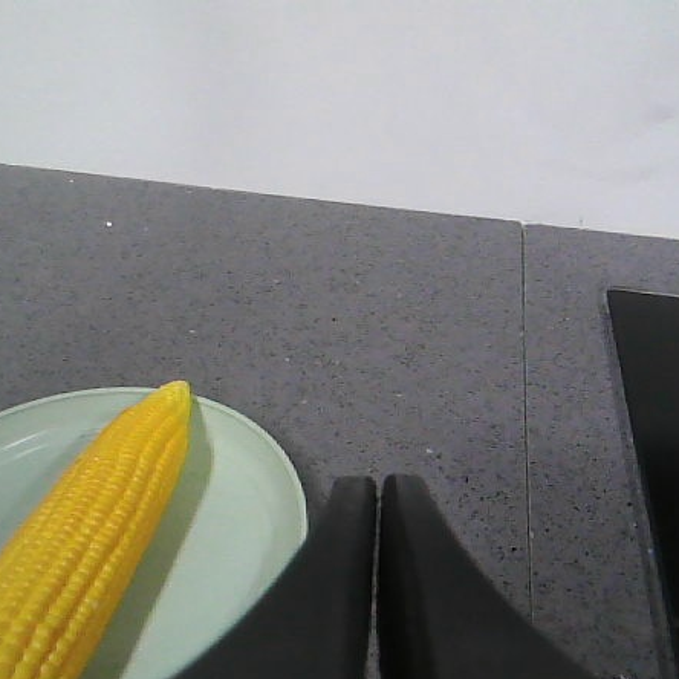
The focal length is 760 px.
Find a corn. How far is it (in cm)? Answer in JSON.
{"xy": [8, 658], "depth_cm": 25.9}
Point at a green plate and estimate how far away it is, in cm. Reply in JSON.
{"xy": [233, 526], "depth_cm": 36.0}
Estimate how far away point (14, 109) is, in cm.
67.2
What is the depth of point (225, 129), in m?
0.65
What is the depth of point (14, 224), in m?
0.61
